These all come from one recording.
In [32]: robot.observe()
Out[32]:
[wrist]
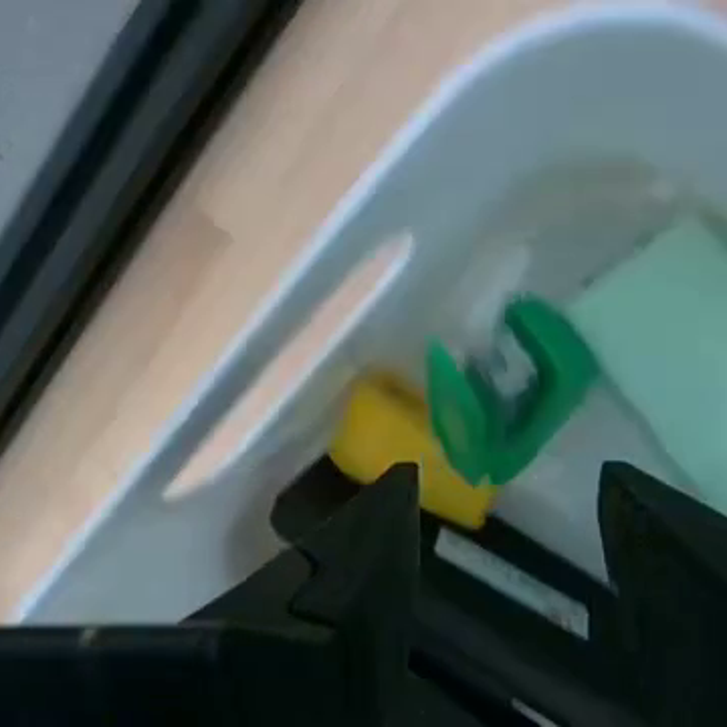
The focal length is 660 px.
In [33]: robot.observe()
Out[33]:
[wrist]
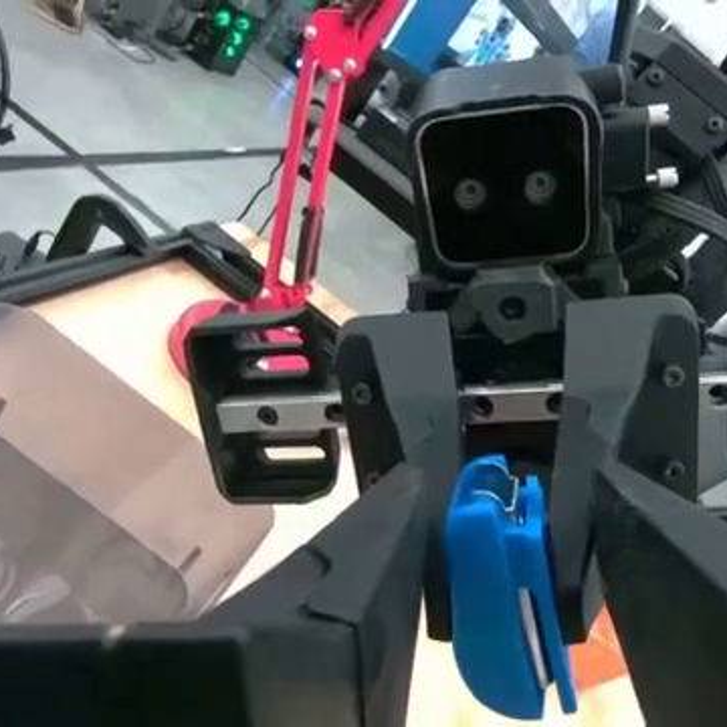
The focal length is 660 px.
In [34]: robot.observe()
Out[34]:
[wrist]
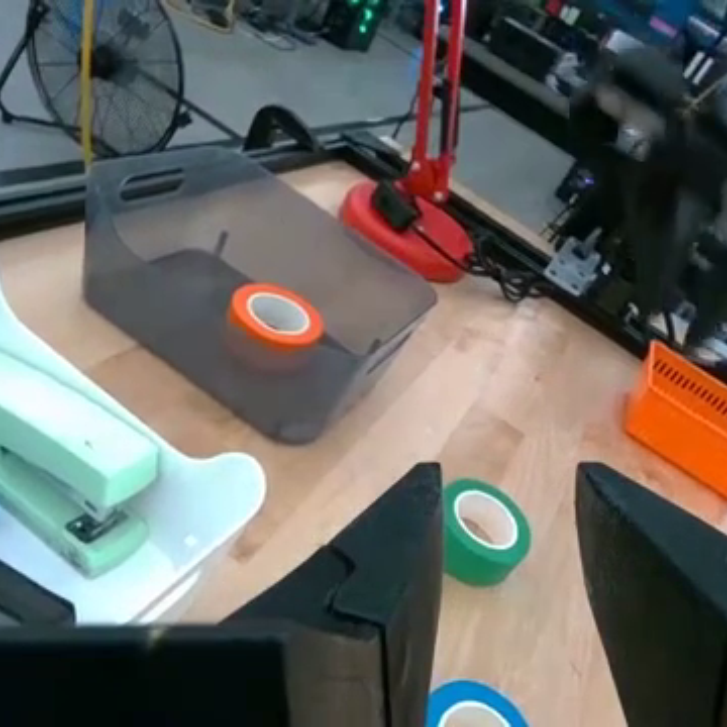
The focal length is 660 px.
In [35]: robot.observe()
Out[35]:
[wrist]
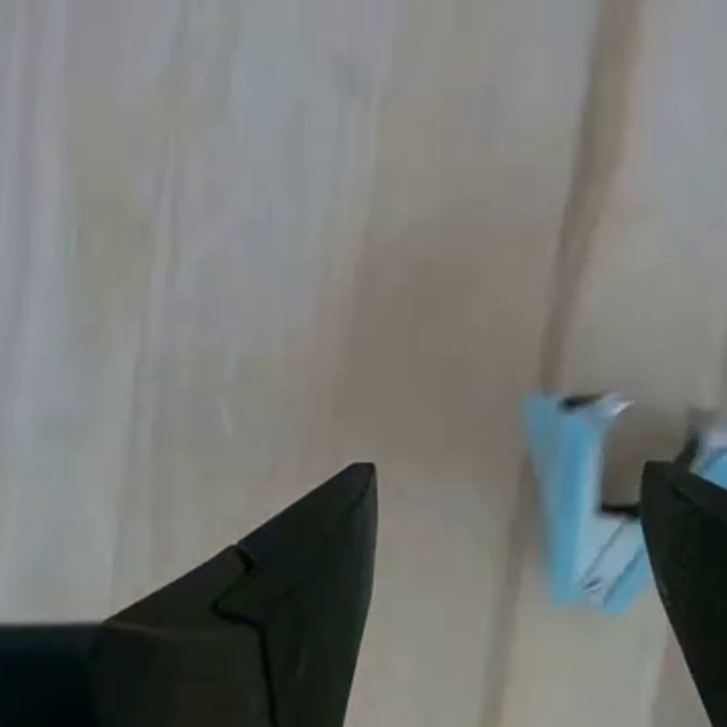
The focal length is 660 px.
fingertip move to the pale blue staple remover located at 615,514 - right by 3.1 cm, down by 3.2 cm and forward by 4.1 cm
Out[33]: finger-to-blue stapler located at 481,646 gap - 2.6 cm
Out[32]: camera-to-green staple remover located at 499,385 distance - 12.9 cm
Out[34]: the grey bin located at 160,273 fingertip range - 31.4 cm
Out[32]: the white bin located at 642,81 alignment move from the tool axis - right by 1.4 cm and up by 6.1 cm
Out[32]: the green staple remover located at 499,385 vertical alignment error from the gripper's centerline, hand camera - up by 0.9 cm
